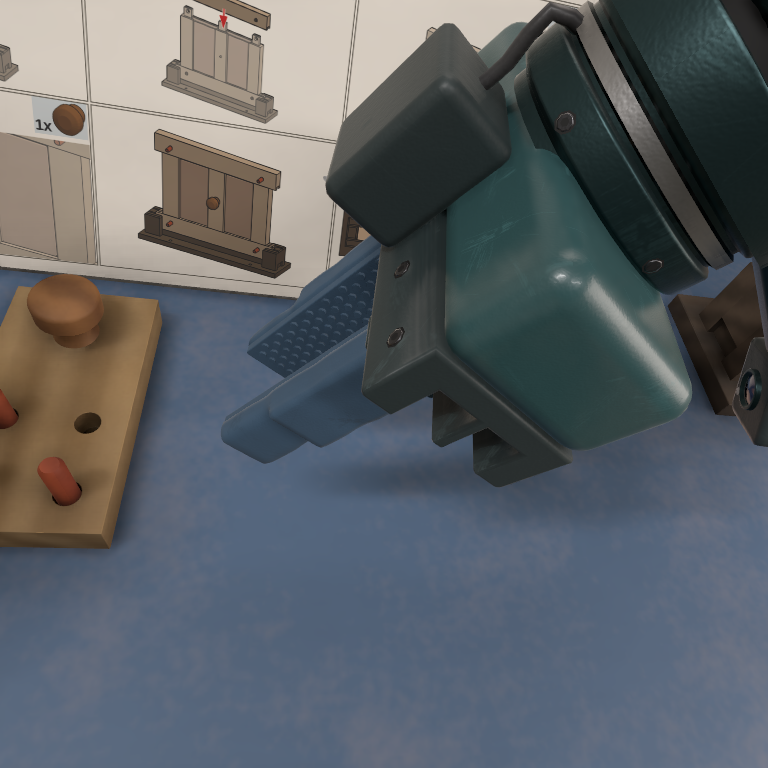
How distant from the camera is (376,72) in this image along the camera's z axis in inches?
12.20

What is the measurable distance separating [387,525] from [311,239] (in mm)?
177

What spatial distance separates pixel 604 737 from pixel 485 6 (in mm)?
370

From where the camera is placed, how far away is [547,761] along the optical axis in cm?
24.4

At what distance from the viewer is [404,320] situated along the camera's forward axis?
11.1cm

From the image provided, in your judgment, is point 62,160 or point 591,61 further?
point 62,160

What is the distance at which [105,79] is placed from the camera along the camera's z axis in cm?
29.4

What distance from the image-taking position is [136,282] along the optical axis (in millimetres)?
345

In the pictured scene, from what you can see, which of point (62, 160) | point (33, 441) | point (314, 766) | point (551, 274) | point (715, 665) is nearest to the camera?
point (551, 274)

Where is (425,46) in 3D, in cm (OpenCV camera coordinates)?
(0.9, -7.2, 12.0)

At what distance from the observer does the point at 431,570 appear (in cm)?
28.2

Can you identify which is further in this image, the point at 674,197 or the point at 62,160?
the point at 62,160

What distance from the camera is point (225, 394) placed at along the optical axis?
0.315 metres

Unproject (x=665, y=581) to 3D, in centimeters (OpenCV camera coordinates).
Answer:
(15.3, 10.7, 30.4)

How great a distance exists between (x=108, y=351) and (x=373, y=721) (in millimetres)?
219

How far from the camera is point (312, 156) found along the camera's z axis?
0.324 m

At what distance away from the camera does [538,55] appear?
10.9 cm

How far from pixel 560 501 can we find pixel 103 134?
324 millimetres

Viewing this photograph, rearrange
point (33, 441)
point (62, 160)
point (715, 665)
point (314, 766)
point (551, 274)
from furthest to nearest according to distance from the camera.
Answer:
1. point (62, 160)
2. point (715, 665)
3. point (33, 441)
4. point (314, 766)
5. point (551, 274)

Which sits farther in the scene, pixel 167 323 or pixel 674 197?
pixel 167 323

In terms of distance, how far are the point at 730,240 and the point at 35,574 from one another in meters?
0.281

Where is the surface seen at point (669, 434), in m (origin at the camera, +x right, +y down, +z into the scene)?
(0.185, 0.033, 0.364)

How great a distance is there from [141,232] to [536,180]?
0.288 metres
